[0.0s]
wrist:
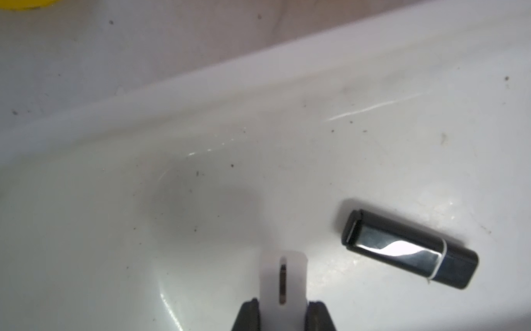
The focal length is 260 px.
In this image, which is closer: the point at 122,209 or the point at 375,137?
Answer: Pretty sure it's the point at 375,137.
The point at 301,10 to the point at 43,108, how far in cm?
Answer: Looks like 11.5 centimeters.
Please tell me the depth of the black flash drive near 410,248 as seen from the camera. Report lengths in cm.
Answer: 10.3 centimeters or so.
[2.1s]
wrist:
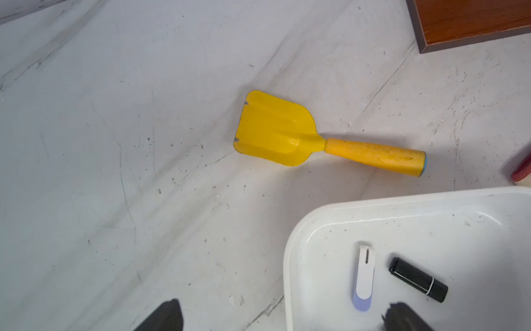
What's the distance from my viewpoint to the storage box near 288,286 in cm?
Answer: 21.5 centimeters.
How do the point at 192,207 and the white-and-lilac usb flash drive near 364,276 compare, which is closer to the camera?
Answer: Closer: the white-and-lilac usb flash drive near 364,276
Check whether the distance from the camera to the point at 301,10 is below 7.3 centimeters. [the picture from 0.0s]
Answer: No.
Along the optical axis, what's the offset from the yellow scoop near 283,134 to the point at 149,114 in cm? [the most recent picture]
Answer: Roughly 4.8 centimeters farther from the camera.
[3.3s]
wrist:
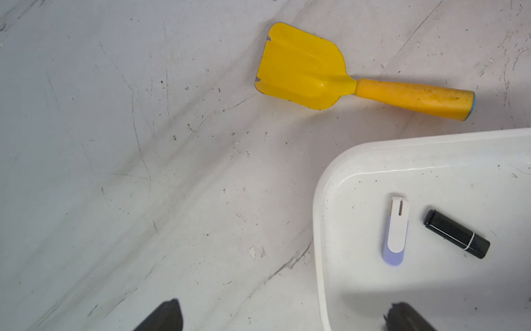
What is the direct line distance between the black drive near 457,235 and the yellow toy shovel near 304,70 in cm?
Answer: Around 20.5 centimeters.
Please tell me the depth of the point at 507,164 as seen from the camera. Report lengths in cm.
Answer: It's 22.8 centimeters away.
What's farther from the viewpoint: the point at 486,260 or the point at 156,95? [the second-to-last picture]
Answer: Probably the point at 156,95.
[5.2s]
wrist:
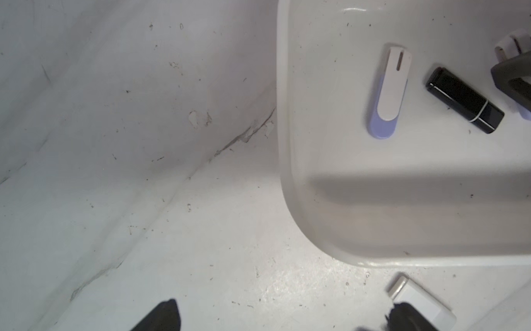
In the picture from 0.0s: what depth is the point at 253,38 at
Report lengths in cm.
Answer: Close to 10.3 centimeters.
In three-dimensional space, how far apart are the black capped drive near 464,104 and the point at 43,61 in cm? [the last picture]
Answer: About 30.0 centimeters, straight-line.
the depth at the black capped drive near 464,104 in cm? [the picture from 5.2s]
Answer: Maybe 17.0 centimeters.
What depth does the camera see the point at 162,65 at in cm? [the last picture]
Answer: Its depth is about 19.6 centimeters.
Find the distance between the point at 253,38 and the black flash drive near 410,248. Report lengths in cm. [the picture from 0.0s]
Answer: ~10.2 centimeters
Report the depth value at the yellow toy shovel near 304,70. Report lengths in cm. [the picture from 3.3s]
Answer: 25.8 centimeters, roughly.
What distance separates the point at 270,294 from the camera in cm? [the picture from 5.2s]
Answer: The depth is 20.1 centimeters.
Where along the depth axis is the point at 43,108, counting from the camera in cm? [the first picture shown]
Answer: The point at 43,108 sits about 12.0 centimeters away.
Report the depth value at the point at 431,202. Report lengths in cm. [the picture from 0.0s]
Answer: That's 10.6 centimeters.
